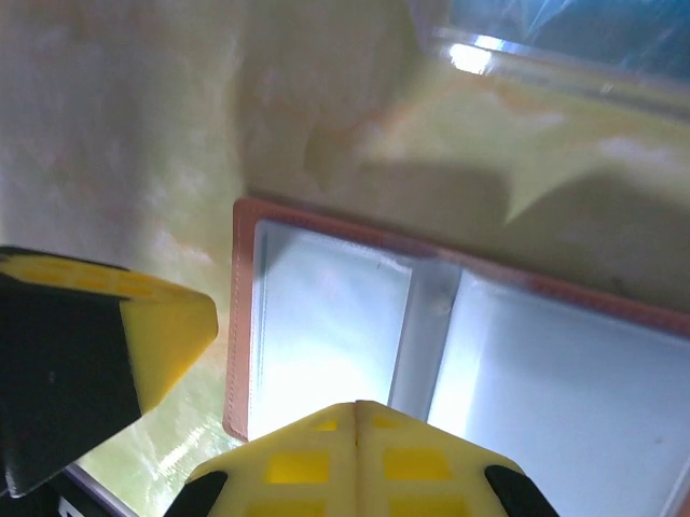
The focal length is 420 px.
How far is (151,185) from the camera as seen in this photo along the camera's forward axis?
18.0 cm

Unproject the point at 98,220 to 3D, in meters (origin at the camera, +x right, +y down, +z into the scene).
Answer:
(-0.123, -0.019, 0.206)

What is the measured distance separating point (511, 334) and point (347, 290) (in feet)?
0.158

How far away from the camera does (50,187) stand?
0.221 meters

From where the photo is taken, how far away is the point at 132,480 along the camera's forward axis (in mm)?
256

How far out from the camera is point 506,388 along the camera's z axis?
0.109m

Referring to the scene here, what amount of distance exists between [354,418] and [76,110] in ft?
0.651

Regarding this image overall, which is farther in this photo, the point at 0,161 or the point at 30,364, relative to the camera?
the point at 0,161

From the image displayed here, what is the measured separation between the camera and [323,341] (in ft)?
0.453

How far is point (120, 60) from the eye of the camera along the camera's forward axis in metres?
0.171

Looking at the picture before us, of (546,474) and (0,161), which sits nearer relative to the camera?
(546,474)

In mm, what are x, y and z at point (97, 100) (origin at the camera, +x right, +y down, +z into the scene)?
(-111, -70, 184)

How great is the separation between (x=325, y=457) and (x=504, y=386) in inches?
2.34

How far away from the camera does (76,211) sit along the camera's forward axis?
0.703ft

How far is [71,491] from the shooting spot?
297 millimetres

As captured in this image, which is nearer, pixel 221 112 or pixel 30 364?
pixel 30 364

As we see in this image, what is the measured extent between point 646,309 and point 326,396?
9.8 centimetres

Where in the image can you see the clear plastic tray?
(561, 49)
